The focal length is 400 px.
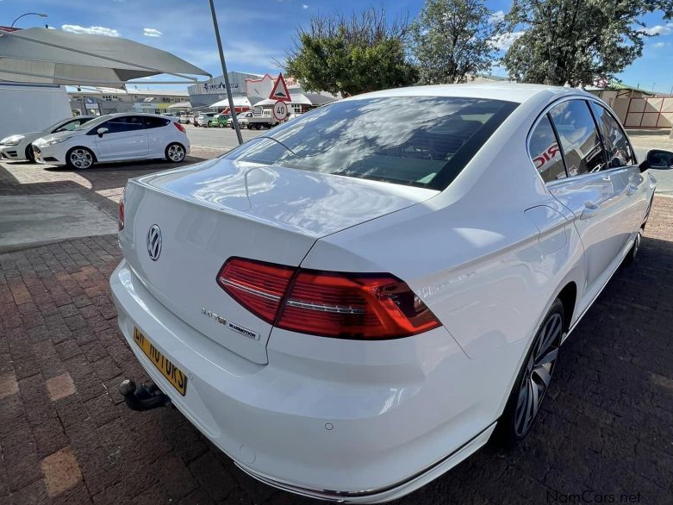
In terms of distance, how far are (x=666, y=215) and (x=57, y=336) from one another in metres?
8.05

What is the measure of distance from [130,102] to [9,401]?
77722 mm

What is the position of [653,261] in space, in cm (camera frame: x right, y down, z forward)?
(351, 10, 435)

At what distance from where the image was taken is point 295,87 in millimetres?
47837

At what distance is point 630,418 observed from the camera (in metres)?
2.11

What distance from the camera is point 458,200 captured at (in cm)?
142

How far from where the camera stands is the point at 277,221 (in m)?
1.28

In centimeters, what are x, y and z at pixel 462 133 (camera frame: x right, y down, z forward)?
(59, -56, 184)

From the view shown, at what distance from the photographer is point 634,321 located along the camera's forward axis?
122 inches

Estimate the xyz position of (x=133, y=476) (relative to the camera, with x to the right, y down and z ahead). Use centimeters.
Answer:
(-92, 101, 179)

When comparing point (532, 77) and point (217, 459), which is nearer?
point (217, 459)

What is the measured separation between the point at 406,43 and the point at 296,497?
98.8ft

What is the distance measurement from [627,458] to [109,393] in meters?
2.74

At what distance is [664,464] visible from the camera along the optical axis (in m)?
1.83

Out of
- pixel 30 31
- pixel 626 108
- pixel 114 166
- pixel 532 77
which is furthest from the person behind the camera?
pixel 626 108

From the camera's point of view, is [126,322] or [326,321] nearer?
[326,321]

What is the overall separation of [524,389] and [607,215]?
129 centimetres

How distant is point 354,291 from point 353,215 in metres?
0.29

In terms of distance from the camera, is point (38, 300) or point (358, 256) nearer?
point (358, 256)

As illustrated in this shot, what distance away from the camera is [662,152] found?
3.53 meters

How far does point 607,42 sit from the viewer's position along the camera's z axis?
68.3 feet

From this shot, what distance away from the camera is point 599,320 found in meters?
3.12

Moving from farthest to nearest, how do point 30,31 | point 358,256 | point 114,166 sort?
1. point 114,166
2. point 30,31
3. point 358,256
